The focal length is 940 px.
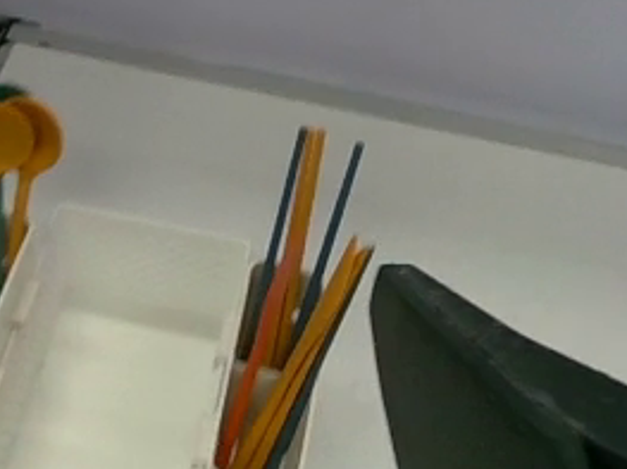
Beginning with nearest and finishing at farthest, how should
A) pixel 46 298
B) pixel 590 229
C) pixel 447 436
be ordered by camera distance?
pixel 447 436 → pixel 46 298 → pixel 590 229

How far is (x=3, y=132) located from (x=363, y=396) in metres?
0.294

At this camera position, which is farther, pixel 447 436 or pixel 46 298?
pixel 46 298

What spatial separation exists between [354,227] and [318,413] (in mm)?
152

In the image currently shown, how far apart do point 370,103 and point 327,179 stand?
9.5 cm

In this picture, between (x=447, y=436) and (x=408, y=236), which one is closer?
(x=447, y=436)

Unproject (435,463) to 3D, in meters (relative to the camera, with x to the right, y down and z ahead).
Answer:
(0.014, 0.028, 0.118)

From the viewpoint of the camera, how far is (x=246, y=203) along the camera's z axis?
70.1 cm

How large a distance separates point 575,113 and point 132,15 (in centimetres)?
37.1

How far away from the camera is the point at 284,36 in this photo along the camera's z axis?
2.488 feet

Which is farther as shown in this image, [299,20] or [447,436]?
[299,20]

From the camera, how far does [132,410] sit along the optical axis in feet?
1.932

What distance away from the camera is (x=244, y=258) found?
0.569 metres

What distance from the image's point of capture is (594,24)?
0.707m

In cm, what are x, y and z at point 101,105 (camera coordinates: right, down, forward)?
(-17.1, -10.4, 73.4)

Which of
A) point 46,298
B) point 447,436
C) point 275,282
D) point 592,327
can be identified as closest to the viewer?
point 447,436

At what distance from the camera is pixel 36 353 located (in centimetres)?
57.1

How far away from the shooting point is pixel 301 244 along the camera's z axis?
1.676 feet

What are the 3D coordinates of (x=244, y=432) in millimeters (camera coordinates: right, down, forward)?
(-36, 101, 483)

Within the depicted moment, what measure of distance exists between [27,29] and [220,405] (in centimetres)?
46.3

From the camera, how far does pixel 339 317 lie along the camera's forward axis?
0.459 m

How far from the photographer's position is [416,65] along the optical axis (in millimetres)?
765

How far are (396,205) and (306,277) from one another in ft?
0.703
